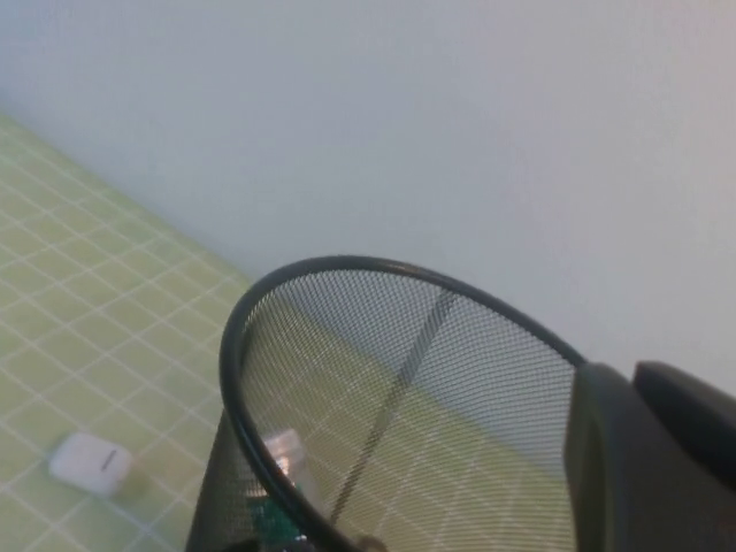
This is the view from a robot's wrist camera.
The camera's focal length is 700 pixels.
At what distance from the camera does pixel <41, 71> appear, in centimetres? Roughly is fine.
88 centimetres

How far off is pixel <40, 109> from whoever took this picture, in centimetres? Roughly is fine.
91 centimetres

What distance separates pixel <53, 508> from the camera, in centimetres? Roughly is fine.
58 centimetres

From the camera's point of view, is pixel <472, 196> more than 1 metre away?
No

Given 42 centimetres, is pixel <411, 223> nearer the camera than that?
No

